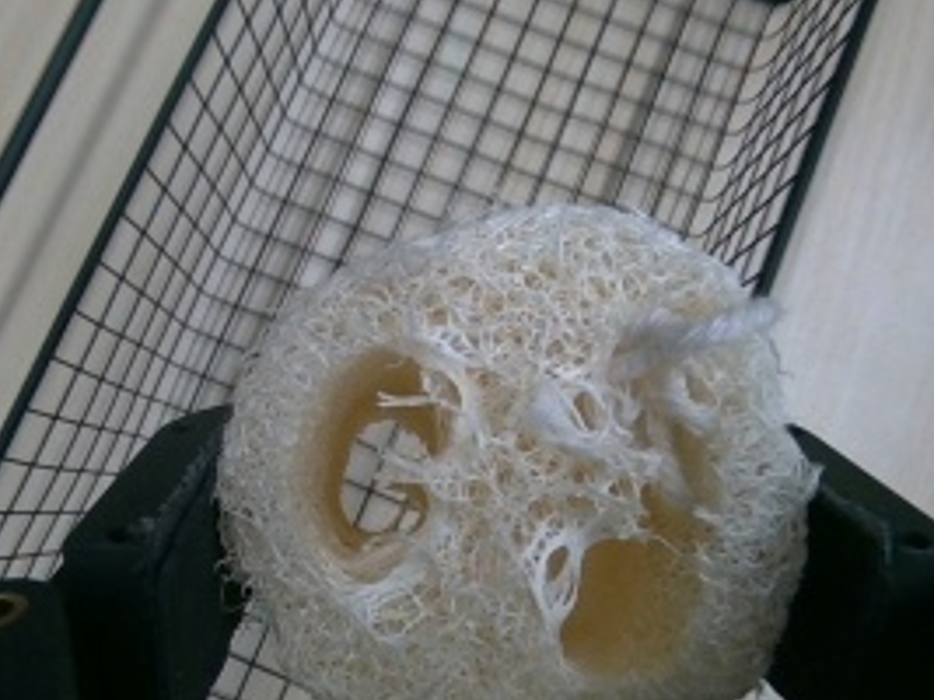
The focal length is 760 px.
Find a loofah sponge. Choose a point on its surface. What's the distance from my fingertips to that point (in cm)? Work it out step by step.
Where the fingertips would meet: at (474, 460), depth ≈ 11.4 cm
Loofah sponge: at (519, 477), depth ≈ 6.4 cm
Ahead = object depth - fingertip depth = 6.4 - 11.4 = -5.0 cm
Right of the fingertips ≈ 0.0 cm
Down from the fingertips ≈ -0.2 cm
Distance = sqrt(ahead^2 + right^2 + down^2) = sqrt((-5.0)^2 + 0.0^2 + (-0.2)^2) = 5.0 cm
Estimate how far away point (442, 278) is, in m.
0.064
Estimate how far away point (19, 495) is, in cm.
24.0
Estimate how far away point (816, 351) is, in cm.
24.8
